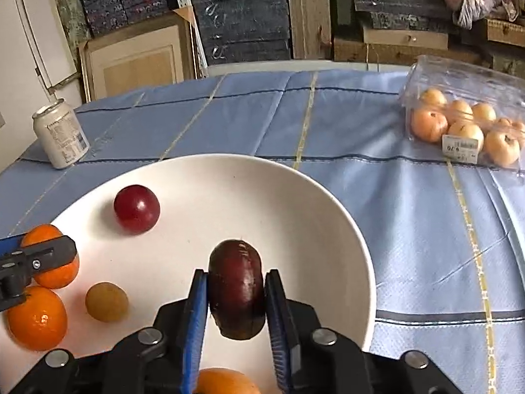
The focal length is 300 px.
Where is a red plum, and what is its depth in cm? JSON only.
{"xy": [136, 207], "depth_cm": 22.9}
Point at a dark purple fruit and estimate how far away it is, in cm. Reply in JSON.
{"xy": [236, 280], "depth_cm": 10.5}
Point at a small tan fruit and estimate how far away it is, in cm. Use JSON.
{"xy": [106, 301], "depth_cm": 17.5}
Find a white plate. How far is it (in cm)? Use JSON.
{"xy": [289, 195], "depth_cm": 21.9}
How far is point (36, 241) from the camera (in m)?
0.176
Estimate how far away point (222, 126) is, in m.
0.377
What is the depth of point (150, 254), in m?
0.229
